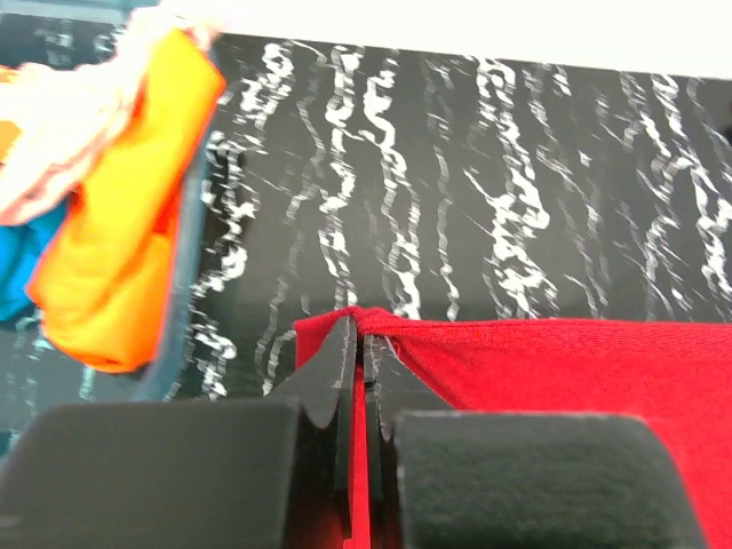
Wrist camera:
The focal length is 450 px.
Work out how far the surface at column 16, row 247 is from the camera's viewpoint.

31.9 centimetres

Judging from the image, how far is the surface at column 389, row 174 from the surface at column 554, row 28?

25.0 centimetres

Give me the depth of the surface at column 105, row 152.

28.6 centimetres

